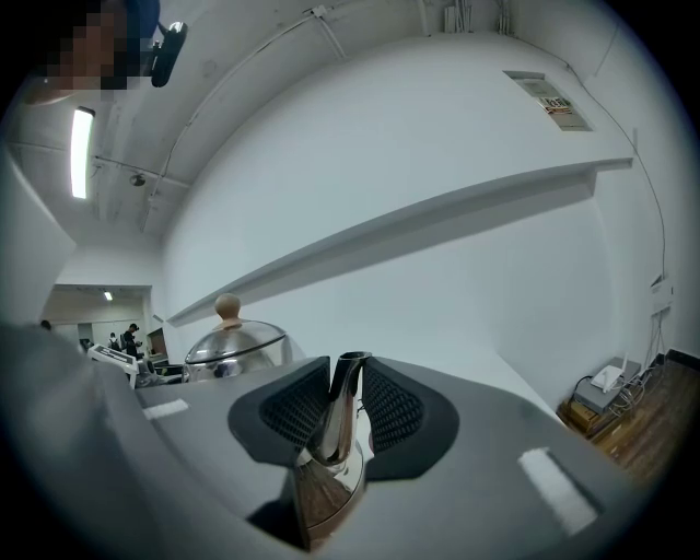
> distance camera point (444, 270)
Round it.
about 26 inches
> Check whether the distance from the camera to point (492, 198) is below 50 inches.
yes
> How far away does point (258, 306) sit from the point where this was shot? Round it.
about 41 inches
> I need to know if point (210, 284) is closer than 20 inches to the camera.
no
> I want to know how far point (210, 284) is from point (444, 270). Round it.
about 60 inches
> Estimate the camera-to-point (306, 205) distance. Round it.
about 29 inches
